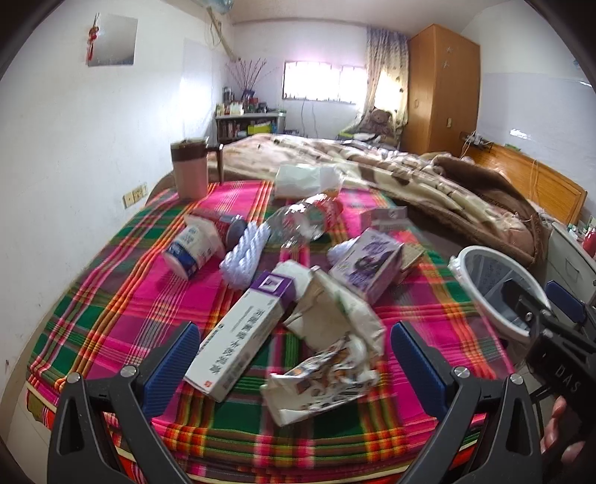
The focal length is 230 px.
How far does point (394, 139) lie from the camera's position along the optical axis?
2214 millimetres

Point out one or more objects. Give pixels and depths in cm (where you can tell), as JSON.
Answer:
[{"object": "crumpled printed wrapper", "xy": [320, 379], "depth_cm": 14.7}, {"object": "purple carton", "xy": [368, 264], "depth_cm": 22.5}, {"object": "long white box", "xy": [242, 335], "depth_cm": 17.1}, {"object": "paper bag", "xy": [335, 309], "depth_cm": 17.5}, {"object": "clear bottle", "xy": [301, 220]}, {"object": "yoghurt cup", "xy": [194, 249], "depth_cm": 24.7}]

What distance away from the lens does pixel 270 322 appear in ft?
0.63

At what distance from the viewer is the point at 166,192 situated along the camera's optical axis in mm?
504

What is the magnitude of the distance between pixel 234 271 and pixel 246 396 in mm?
127

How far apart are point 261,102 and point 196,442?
2918 millimetres

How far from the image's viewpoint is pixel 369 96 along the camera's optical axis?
6.516 feet

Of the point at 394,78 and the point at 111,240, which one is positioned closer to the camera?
the point at 111,240

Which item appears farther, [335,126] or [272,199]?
[335,126]

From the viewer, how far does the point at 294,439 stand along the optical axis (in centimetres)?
12.3

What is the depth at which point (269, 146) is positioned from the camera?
1.22m

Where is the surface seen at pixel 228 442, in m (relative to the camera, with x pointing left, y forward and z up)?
(0.046, 0.117, -0.129)

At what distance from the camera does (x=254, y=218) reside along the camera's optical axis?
1.288 ft

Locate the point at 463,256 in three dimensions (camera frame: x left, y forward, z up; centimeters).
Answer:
(-29.4, 32.1, 0.2)

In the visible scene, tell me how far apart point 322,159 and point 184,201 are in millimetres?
750

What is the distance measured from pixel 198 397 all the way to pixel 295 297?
0.440ft

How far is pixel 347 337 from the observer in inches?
6.05

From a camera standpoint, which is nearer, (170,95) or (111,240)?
(111,240)
